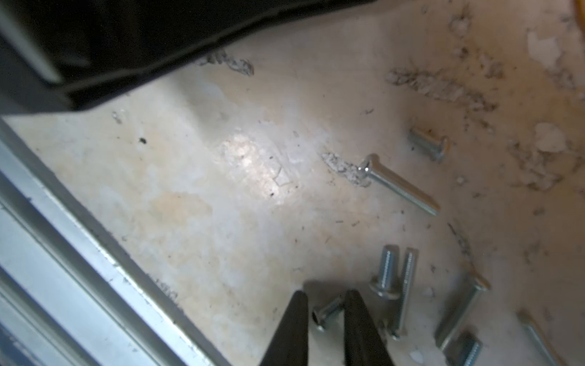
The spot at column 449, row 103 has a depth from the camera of 3.1 in.
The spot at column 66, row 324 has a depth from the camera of 4.6 in.
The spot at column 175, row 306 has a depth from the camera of 4.3 in.
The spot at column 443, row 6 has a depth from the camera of 2.9 in.
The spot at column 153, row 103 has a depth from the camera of 3.6 in.
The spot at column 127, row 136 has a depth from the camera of 3.8 in.
